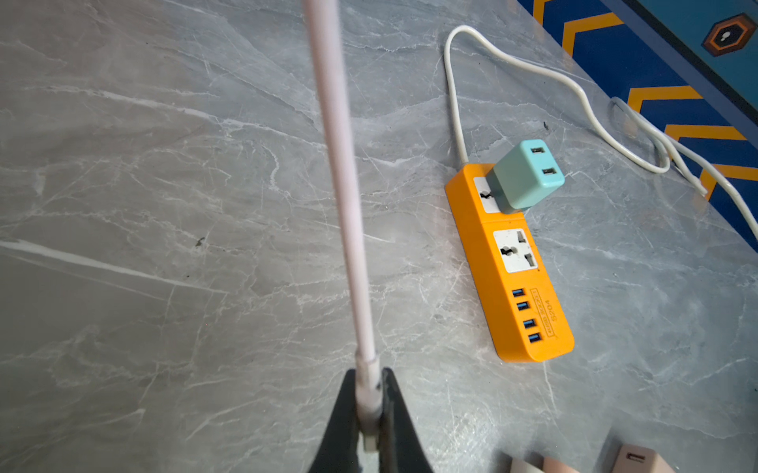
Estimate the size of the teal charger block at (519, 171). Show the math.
Physical span: about 4.3 cm
Opposite edges: (508, 152), (538, 202)
Apparent span = sqrt((538 - 508)^2 + (202 - 152)^2) = 58 px
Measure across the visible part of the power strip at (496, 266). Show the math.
Physical span: about 5.7 cm
Opposite edges: (473, 276), (537, 250)
Apparent span = sqrt((537 - 473)^2 + (276 - 250)^2) = 69 px
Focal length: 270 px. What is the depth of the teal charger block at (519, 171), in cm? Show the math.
Distance = focal length * physical span / apparent span = 270 * 4.3 / 58 = 20.0 cm
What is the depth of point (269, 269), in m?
0.191
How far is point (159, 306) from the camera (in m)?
0.165
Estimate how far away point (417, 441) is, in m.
0.064
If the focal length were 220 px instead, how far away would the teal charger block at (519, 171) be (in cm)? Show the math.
Distance = focal length * physical span / apparent span = 220 * 4.3 / 58 = 16.3 cm
